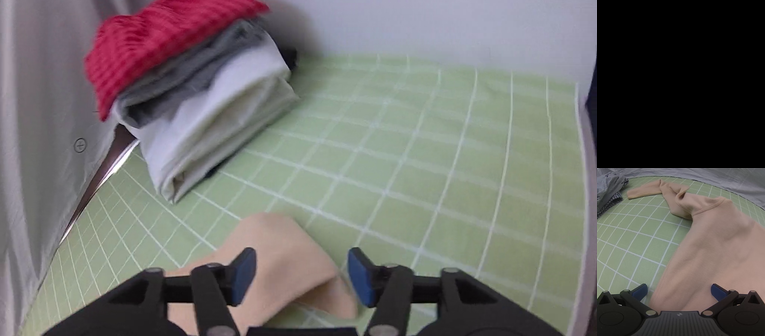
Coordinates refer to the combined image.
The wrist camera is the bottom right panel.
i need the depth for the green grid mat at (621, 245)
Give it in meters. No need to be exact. 0.17 m.
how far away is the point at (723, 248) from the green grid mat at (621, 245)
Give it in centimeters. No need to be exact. 20 cm.
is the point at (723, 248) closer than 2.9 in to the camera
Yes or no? No.
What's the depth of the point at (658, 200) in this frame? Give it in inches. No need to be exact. 9 in.
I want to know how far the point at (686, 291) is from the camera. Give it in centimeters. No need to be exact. 13 cm.
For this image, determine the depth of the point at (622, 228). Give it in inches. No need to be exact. 8 in.
